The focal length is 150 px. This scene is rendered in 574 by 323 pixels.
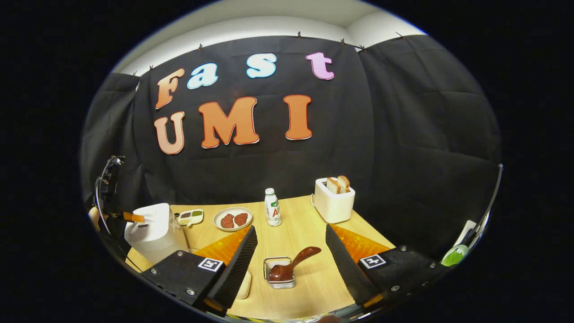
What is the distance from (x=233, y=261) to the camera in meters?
0.073

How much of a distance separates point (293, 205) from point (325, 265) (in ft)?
1.522

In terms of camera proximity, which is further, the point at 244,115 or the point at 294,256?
the point at 244,115

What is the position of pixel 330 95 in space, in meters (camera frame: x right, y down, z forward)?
(0.266, -0.504, 0.807)

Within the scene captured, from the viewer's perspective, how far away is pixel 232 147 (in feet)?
2.659

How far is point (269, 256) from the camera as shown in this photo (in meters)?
0.396

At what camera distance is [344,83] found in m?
0.798

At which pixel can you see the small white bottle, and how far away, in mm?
[271,213], 565 mm

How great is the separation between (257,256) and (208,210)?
1.701ft

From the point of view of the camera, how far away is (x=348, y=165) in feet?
3.031

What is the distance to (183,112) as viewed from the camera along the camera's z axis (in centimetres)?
69.7

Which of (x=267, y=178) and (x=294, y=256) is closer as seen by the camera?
(x=294, y=256)

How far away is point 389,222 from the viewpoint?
747mm

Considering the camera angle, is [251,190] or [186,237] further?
[251,190]

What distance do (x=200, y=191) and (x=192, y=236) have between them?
46.0 cm

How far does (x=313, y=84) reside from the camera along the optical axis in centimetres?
77.5

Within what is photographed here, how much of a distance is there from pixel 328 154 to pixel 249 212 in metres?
0.615

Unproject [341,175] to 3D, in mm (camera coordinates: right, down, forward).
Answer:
(361, 87, 936)

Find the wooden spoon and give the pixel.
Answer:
(292,266)
